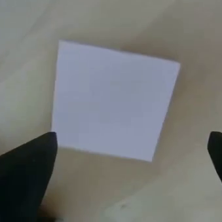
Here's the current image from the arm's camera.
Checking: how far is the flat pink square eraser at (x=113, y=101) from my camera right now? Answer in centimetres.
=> 14.7
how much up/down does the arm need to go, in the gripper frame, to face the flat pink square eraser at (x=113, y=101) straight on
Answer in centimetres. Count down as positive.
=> -0.9
